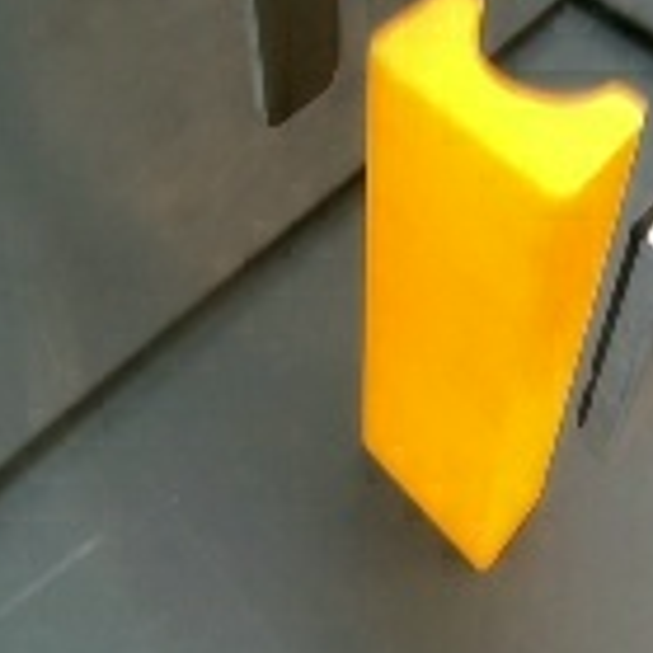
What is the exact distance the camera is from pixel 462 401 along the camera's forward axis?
16.8cm

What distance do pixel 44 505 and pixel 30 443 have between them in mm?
14

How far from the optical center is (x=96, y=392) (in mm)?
224

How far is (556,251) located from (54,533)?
149mm

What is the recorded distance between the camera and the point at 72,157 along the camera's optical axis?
21.9cm

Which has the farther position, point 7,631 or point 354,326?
point 354,326

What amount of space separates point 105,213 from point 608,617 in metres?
0.166

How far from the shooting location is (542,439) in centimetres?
17.9

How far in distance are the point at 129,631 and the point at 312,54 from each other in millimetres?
118

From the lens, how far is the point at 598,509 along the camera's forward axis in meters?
0.204

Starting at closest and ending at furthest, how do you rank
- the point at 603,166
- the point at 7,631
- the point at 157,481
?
the point at 603,166
the point at 7,631
the point at 157,481

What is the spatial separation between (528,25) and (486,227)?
20.4 centimetres

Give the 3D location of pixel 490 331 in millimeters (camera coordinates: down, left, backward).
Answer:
(1, -34, -149)

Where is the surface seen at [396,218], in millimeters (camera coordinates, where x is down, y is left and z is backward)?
(-17, -15, -158)

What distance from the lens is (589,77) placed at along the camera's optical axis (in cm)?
30.9

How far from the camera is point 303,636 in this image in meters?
0.188

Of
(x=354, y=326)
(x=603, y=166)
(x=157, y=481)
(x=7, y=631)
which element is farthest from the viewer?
(x=354, y=326)

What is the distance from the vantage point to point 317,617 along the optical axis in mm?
191

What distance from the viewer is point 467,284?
0.489 ft

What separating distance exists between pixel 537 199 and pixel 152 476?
0.133m

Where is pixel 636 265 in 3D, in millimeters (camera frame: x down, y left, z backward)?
(-7, -46, -106)

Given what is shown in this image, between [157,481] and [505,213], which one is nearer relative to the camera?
[505,213]

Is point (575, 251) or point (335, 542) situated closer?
point (575, 251)
